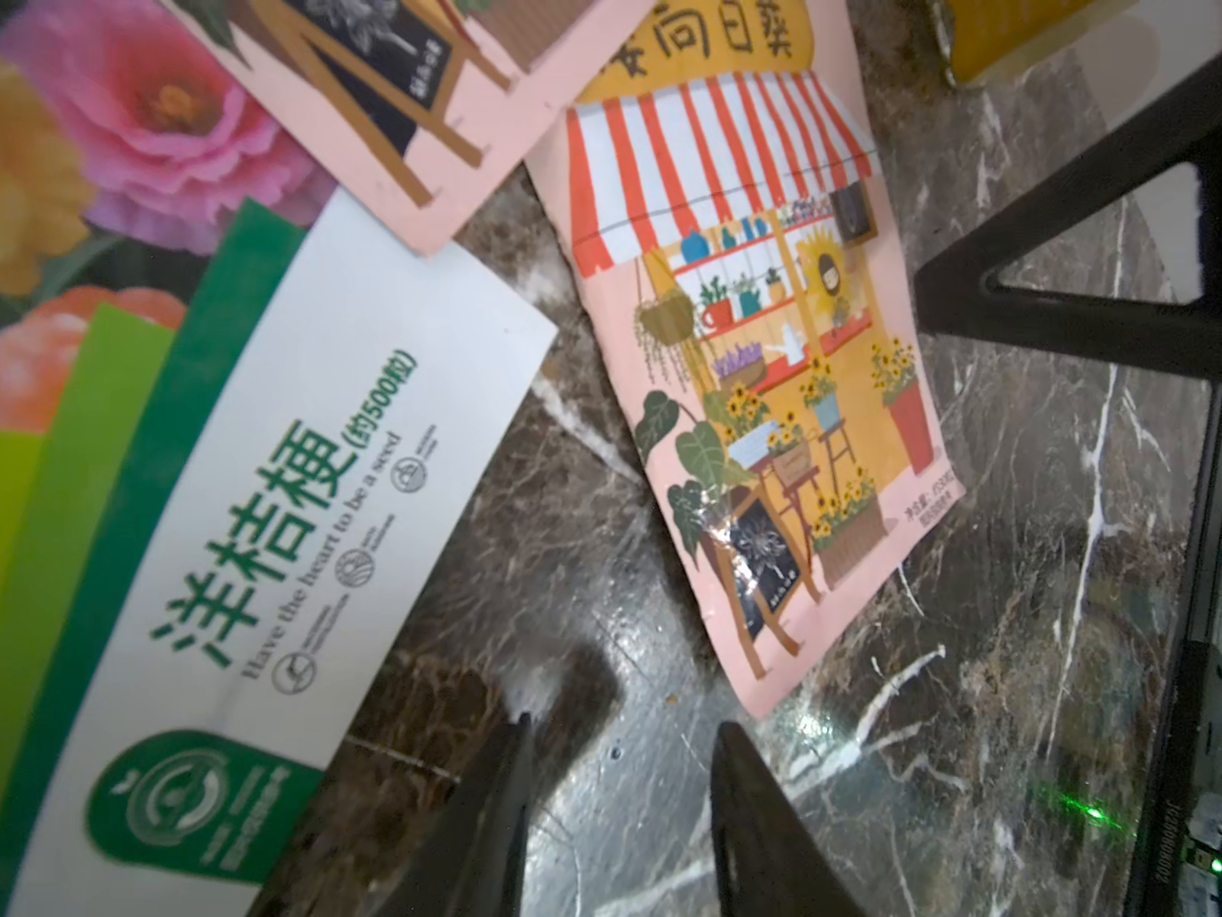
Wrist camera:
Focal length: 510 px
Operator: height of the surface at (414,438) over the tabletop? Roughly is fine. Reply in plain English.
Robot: Its height is 0 cm.
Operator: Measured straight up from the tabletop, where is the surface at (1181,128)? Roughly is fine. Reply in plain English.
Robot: Its height is 7 cm.
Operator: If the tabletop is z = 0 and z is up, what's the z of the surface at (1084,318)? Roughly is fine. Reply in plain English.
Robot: It's 5 cm up.
